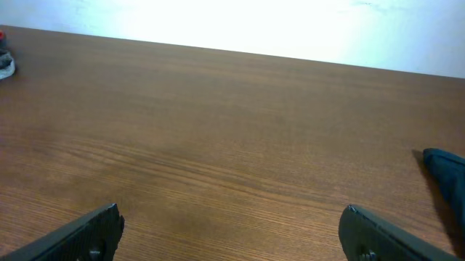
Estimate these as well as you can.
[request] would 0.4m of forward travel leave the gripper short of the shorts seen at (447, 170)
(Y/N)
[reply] N
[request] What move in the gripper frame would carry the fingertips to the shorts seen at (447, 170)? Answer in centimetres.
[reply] 28 to the right, then 10 down, then 18 forward
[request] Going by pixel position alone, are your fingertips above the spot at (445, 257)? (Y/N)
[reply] Y
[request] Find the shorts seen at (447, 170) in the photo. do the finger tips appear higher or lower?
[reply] lower
